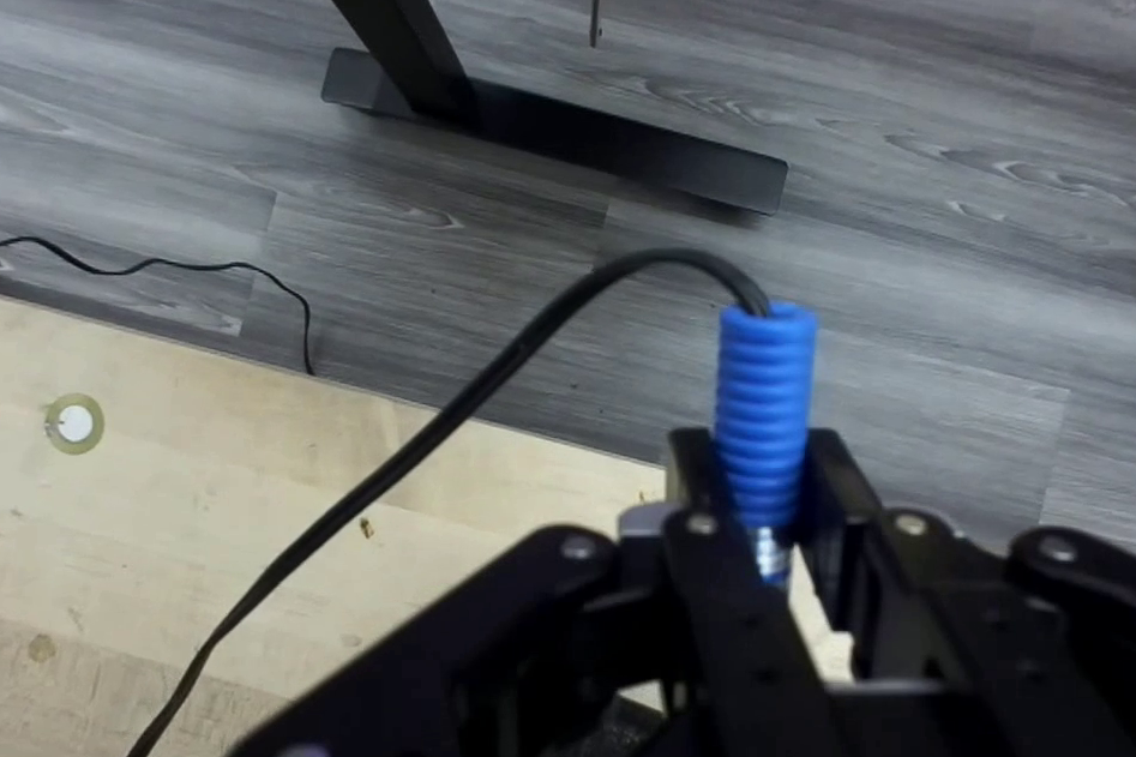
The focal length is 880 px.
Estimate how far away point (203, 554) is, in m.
0.385
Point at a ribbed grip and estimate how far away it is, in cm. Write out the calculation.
Position in the image: (765, 390)
Edges: (756, 528), (769, 317)
Size in pixels = √((769 - 756)² + (528 - 317)²) = 211 px
Real size ≈ 3.9 cm
Depth = focal length × real size / size in pixels = 880 × 3.9 / 211 = 16.3 cm
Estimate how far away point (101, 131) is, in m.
1.343
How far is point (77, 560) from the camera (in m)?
0.387
